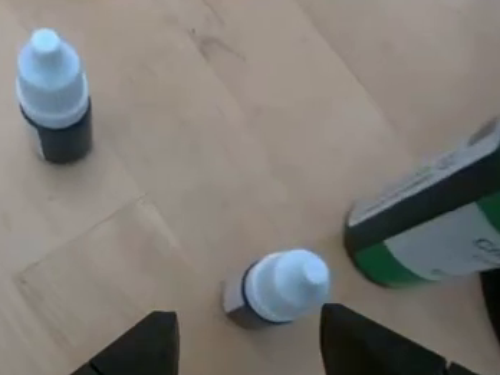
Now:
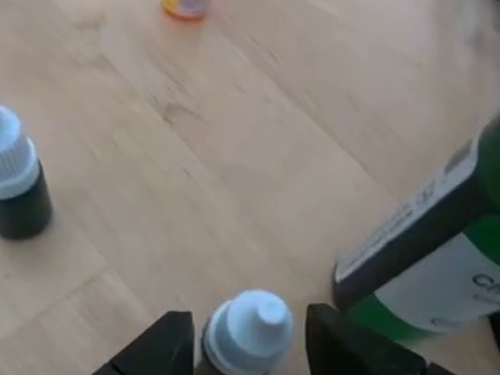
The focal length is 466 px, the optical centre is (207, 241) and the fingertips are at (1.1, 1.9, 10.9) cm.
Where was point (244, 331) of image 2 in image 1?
[285, 284]
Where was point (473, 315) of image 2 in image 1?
[469, 270]
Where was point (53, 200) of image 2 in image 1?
[95, 128]
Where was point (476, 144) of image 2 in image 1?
out of view
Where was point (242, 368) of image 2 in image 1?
[273, 311]
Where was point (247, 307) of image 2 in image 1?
[291, 266]
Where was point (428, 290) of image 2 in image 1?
[435, 246]
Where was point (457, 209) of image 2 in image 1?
[474, 181]
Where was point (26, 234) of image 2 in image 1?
[69, 160]
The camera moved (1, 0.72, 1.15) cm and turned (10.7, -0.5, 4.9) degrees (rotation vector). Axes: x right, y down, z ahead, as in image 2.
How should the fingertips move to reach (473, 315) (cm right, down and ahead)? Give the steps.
Match in image 1: (469, 270)
Lens distortion: small
Corrected for the turn = (469, 270) rotated by (-10.7, 0.5, -4.9) degrees = (486, 336)
Shift in y = 336 - 315 = 21 px
Pixels from centre = 336 - 241 = 95 px
Depth = (focal length · move down - pixels from centre · move ahead) / shift = (466 · 0.72 - 95 · 1.15) / 21 = (335.52 - 109.25) / 21 = 226.27 / 21 = 10.8 cm
Right of the camera = (x - centre x) · depth / focal length = (473 - 207) · 10.8 / 466 = 6.2 cm
Down from the camera = (y - centre y) · depth / focal length = (315 - 241) · 10.8 / 466 = 1.7 cm
From the fingertips = (right, down, depth) - fingertips = (6.2, 1.7, 10.8) - (1.1, 1.9, 10.9) = (5.1, -0.2, -0.1) cm
Is that point where the fingertips would close? no
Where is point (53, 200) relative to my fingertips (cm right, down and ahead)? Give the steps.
Match in image 1: (95, 128)
Lens distortion: small
Corrected for the turn = (95, 128) rotated by (-10.7, 0.5, -4.9) degrees = (97, 227)
Shift in x = 97 - 53 = 44 px
Pixels from centre = 97 - 207 = -110 px
Depth = (focal length · move right - pixels from centre · move ahead) / shift = (466 · 1 - (-110) · 1.15) / 44 = (466 - (-126.5)) / 44 = 592.5 / 44 = 13.5 cm
Right of the camera = (x - centre x) · depth / focal length = (53 - 207) · 13.5 / 466 = -4.5 cm
Down from the camera = (y - centre y) · depth / focal length = (200 - 241) · 13.5 / 466 = -1.2 cm
From the fingertips = (right, down, depth) - fingertips = (-4.5, -1.2, 13.5) - (1.1, 1.9, 10.9) = (-5.6, -3.1, 2.6) cm
Is that point where the fingertips would close? no
